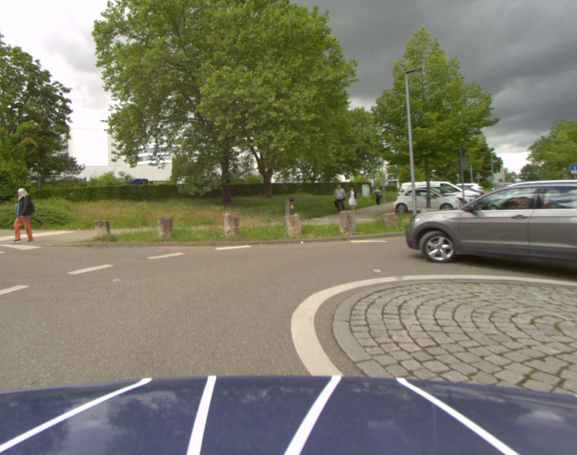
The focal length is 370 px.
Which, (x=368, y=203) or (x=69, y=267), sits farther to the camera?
(x=368, y=203)

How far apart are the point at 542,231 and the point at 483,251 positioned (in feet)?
3.12

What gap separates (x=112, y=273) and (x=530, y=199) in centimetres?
848

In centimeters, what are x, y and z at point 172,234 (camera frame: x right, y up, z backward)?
(-353, -21, -1061)

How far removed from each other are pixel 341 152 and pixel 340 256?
39996 mm

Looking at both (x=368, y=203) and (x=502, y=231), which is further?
(x=368, y=203)

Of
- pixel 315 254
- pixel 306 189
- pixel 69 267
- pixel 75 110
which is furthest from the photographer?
pixel 306 189

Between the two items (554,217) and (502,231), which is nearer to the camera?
(554,217)

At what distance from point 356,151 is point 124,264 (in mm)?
43174

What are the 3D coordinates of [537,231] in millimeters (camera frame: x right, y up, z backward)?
(3859, -13, -6930)

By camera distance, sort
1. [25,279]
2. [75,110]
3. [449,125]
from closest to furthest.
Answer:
[25,279] → [449,125] → [75,110]

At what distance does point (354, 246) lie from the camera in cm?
1058

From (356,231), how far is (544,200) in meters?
6.05

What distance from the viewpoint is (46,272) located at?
7.11 m

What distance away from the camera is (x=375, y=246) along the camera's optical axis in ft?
35.0

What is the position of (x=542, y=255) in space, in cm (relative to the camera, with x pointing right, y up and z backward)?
(391, -40, -695)

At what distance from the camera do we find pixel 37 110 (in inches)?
965

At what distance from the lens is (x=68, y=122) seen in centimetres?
2983

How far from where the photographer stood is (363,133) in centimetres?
4477

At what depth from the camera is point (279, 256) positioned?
8867mm

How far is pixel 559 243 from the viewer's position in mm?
6764

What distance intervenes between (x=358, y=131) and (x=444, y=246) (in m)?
40.1

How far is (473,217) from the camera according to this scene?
298 inches
